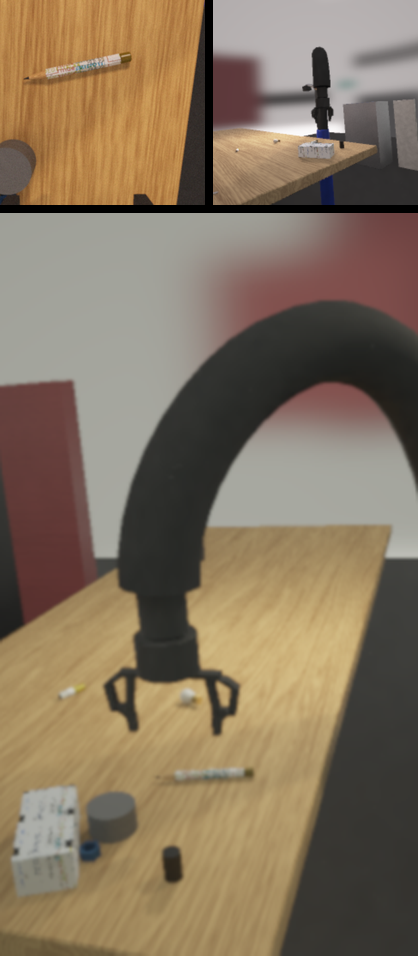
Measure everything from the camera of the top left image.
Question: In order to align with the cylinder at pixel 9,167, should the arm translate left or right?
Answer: Looks like left.

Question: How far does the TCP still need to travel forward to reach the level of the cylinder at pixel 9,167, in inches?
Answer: Close to 3.0 in.

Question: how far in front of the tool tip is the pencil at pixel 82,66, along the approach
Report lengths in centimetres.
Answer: 9.7 cm forward.

